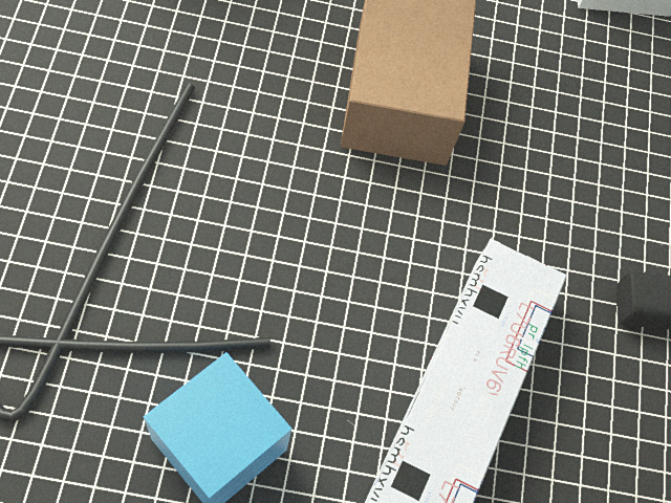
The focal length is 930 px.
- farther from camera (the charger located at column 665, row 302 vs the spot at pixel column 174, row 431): The charger located at column 665, row 302
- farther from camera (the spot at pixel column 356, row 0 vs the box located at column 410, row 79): The spot at pixel column 356, row 0
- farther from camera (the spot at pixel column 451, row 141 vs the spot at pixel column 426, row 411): The spot at pixel column 451, row 141
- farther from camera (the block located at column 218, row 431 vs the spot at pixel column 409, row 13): The spot at pixel column 409, row 13
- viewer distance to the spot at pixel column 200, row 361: 0.519 m
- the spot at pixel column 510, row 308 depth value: 0.510 m
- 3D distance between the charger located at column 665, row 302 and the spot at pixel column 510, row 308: 0.098 m
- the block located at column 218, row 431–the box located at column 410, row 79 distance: 0.233 m
